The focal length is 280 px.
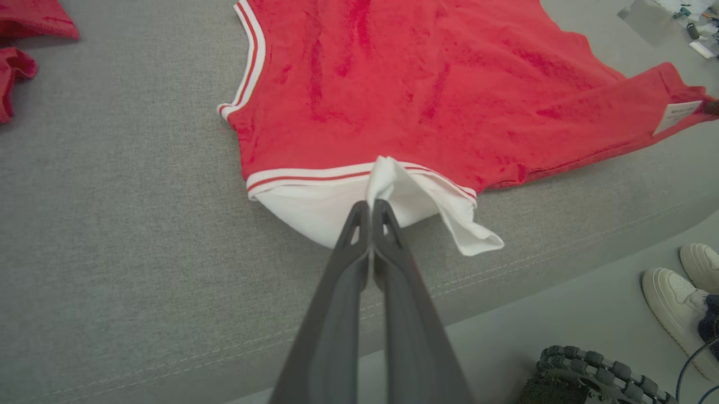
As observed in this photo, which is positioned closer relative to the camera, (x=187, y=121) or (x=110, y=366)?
(x=110, y=366)

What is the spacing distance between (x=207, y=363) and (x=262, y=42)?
261 millimetres

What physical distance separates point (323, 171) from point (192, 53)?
0.562ft

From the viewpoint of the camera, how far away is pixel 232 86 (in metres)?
0.23

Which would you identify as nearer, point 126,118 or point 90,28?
point 126,118

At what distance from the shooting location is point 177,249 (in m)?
0.18

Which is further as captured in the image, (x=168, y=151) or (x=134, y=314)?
(x=168, y=151)

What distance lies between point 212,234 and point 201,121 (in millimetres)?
91

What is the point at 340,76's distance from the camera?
247mm

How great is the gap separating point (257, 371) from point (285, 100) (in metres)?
0.20

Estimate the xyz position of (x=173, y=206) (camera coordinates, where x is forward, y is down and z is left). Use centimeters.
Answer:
(18.5, 0.9, 12.7)

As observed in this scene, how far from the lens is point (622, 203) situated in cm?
28.6

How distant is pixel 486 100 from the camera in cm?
27.5

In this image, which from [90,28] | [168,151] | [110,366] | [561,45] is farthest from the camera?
[561,45]

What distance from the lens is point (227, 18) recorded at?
0.873 ft

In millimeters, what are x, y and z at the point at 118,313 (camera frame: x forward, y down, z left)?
(162, 74, 149)

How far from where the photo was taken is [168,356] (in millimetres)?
165

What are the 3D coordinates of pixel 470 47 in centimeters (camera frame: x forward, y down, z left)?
(29.2, -15.8, -12.0)

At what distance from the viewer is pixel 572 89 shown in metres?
0.30

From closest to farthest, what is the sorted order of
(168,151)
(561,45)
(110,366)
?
1. (110,366)
2. (168,151)
3. (561,45)

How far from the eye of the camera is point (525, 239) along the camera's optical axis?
24.5 centimetres

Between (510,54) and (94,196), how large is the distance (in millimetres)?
405

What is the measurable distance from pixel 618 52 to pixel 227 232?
1.951 feet
